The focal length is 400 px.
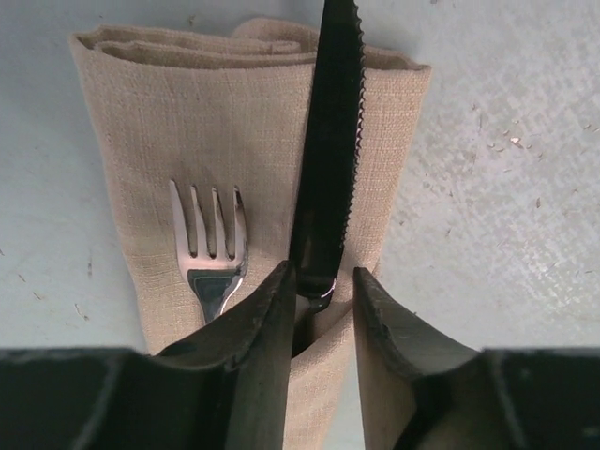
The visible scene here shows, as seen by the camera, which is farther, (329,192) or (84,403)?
(329,192)

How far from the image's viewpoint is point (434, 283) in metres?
0.176

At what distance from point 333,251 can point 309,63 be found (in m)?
0.062

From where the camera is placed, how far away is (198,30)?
126 mm

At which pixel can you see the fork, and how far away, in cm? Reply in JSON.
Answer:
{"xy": [211, 265], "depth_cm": 15.6}

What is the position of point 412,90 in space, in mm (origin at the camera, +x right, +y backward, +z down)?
(33, -117, -40)

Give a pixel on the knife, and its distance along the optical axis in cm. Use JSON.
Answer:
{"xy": [332, 142], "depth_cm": 12.1}

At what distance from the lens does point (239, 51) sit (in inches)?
4.51

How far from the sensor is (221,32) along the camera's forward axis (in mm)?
126

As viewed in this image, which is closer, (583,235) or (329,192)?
(329,192)

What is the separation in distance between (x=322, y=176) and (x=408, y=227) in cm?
5.2

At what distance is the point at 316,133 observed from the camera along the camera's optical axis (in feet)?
0.394

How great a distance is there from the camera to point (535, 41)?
0.393 ft

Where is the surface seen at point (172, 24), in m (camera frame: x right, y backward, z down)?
(-0.039, -0.126, -0.061)

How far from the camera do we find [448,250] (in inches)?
6.52

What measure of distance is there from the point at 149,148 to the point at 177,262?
5.1cm

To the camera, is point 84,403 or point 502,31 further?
point 502,31

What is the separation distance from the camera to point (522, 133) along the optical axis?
136mm

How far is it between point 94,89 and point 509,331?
197mm
